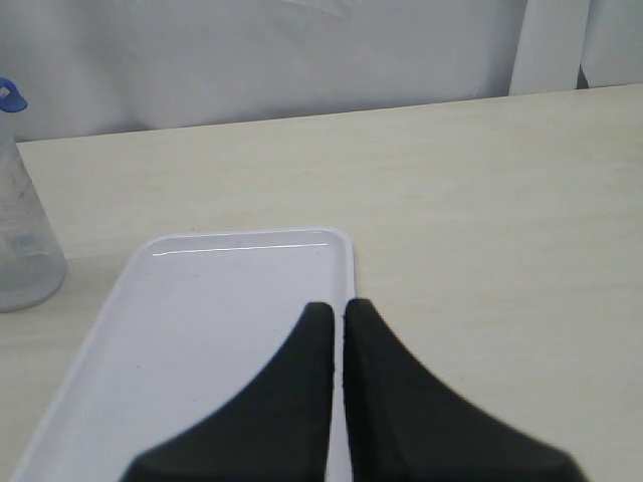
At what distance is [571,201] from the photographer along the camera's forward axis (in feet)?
1.552

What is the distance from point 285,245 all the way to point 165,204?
0.162 m

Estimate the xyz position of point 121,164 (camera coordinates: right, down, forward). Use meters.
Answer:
(-0.247, -0.071, 0.617)

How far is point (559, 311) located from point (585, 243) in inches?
3.56

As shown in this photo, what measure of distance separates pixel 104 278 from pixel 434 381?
1.345 feet

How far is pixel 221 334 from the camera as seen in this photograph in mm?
366

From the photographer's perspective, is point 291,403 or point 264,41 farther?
point 264,41

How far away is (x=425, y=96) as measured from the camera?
2.339ft

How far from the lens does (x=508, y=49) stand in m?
0.683

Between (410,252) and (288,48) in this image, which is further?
(288,48)

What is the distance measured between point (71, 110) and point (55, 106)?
0.068 ft

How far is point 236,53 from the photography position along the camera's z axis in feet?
2.176

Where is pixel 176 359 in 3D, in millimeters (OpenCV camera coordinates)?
(-101, 98, 350)

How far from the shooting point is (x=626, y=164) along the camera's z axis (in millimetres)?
520

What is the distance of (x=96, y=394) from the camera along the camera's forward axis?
1.092ft

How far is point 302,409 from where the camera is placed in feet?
0.228

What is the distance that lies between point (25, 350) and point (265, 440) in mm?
382

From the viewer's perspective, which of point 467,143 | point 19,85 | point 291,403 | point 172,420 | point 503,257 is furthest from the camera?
point 19,85

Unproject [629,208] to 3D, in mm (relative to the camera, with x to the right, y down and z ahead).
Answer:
(282, -12, 456)

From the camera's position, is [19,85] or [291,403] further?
[19,85]

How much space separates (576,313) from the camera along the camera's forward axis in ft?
1.174

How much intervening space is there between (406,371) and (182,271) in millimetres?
373

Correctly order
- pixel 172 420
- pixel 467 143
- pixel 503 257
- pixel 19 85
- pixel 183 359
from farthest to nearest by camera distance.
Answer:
pixel 19 85 > pixel 467 143 > pixel 503 257 > pixel 183 359 > pixel 172 420
